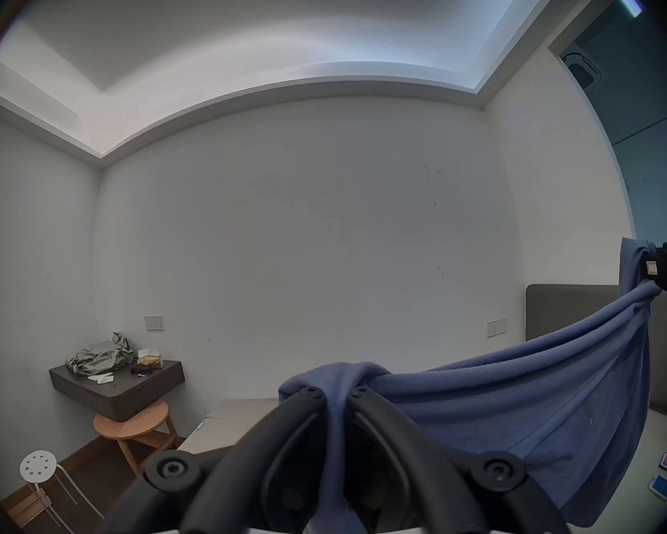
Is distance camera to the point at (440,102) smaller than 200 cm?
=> yep
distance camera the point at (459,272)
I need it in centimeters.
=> 119.8 cm
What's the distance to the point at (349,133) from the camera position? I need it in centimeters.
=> 124.3 cm
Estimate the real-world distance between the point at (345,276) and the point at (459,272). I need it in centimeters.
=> 66.9 cm
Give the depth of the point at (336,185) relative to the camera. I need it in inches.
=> 47.9 in
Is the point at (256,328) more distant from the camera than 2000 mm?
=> nope
